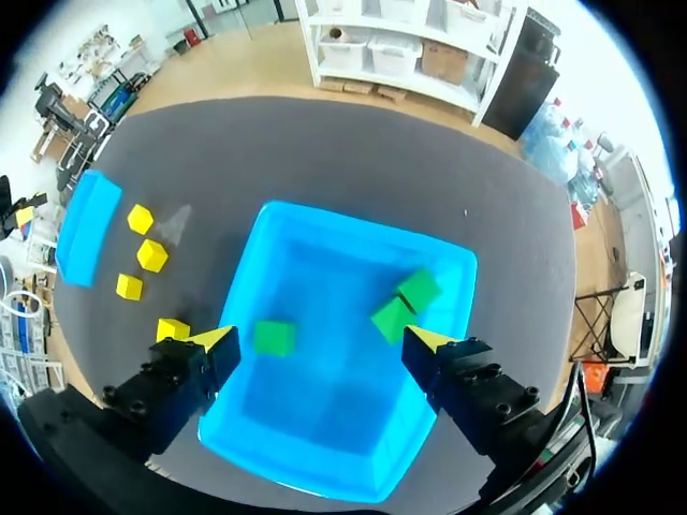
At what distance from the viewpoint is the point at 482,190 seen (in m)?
0.224

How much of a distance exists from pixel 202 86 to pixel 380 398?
2588 millimetres

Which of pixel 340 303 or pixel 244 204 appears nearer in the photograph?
pixel 340 303

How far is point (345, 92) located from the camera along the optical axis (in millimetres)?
1242

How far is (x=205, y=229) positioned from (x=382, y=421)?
0.297 metres

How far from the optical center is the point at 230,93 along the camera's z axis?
1.409 m

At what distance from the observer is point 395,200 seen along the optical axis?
0.234 m

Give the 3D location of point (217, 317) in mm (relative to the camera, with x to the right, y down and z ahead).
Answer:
(-126, 74, 224)

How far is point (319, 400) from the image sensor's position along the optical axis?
18.7 cm

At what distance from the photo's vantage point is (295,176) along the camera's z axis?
0.841 feet

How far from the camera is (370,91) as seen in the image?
3.974 feet

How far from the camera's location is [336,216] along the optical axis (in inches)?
6.25

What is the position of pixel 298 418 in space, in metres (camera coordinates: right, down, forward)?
(-0.032, 0.172, 0.183)

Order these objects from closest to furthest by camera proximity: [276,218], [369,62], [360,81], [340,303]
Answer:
[276,218] → [340,303] → [369,62] → [360,81]

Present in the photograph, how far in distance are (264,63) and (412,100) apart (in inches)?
54.38

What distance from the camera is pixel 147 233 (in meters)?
0.271

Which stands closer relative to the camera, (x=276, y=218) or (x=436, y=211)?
(x=276, y=218)

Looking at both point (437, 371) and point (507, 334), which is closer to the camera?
point (437, 371)

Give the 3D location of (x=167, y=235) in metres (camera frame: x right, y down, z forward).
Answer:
(-0.230, -0.022, 0.263)

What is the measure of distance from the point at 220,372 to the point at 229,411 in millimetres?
160

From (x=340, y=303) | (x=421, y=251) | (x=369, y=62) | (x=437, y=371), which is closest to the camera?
(x=437, y=371)

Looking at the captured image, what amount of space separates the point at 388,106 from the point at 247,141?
1.240 meters

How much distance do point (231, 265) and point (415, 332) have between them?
20.9 centimetres
